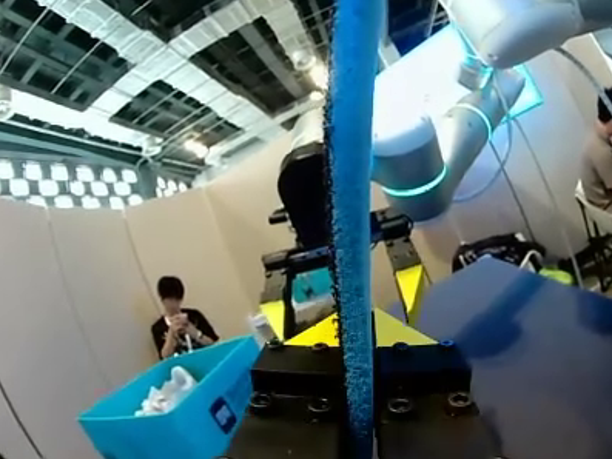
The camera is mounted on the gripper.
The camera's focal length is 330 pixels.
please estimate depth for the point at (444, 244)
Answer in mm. 2102
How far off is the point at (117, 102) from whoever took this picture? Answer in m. 4.579
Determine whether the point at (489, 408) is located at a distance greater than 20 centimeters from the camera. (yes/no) Yes.
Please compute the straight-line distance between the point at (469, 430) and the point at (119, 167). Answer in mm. 7568
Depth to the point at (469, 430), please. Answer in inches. 2.2
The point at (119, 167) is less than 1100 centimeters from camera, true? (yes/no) Yes.
